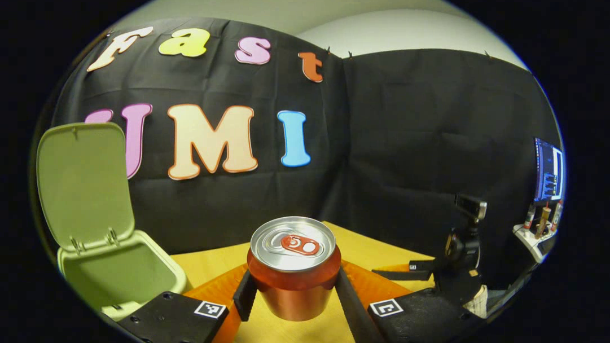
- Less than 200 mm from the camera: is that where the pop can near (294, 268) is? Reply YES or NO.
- YES
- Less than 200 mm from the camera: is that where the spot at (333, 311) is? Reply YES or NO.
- NO
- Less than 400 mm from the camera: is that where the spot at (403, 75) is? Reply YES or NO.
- NO
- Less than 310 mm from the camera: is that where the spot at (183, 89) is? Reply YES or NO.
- NO
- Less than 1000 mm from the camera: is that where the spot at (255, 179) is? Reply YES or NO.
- YES
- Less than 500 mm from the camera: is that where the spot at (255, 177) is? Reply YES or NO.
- NO
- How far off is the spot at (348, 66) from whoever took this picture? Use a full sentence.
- The camera sees the spot at (348, 66) at a depth of 1078 mm.
